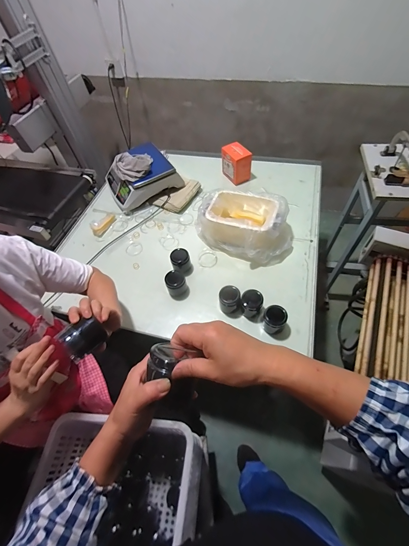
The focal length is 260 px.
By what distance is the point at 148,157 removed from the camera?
1.066 m

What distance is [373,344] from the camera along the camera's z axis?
57.7 cm

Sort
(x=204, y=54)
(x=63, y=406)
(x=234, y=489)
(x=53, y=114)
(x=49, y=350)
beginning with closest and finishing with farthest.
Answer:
(x=49, y=350) < (x=63, y=406) < (x=234, y=489) < (x=53, y=114) < (x=204, y=54)

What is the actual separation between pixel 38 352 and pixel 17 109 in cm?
120.1

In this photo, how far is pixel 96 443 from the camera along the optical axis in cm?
31.7

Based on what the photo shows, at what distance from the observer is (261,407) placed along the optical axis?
3.880 ft

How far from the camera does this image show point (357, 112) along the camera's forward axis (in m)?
1.373

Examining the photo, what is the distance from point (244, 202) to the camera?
0.981 metres

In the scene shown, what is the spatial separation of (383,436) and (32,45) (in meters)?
1.557

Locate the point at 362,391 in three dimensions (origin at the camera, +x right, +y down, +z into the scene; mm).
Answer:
(153, 114, 247)

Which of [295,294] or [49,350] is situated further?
[295,294]

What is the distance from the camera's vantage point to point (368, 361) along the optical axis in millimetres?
561

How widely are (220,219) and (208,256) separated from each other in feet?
0.480

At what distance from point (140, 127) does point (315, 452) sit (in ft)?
6.901

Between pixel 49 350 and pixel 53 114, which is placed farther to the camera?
pixel 53 114

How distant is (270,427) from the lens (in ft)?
3.751

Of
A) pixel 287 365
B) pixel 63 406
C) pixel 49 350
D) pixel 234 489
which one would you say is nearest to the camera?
pixel 287 365

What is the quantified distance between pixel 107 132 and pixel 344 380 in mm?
2318

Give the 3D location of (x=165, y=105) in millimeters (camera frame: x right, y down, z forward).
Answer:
(-253, -1080, 1655)

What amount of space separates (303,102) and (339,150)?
13.57 inches

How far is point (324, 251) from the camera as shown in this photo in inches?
57.27

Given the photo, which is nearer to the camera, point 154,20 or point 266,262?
point 266,262

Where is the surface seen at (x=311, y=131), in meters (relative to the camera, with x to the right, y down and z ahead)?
(0.647, -0.848, 1.540)
